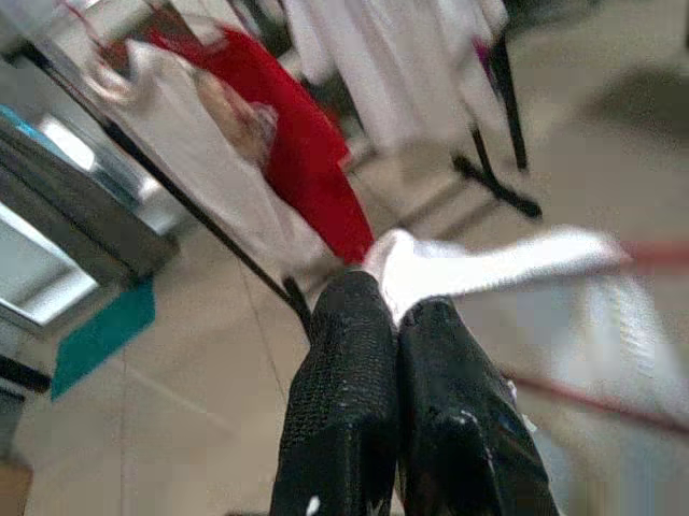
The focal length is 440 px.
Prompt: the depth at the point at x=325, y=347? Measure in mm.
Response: about 68 mm

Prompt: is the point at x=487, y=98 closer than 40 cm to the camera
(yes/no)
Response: no

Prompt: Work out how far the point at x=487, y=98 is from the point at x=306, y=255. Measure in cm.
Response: about 52.3 cm

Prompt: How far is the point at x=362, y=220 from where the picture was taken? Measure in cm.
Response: about 98.3 cm

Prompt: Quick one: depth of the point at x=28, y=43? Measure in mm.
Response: about 677 mm

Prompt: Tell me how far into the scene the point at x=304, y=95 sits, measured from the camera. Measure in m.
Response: about 0.777 m

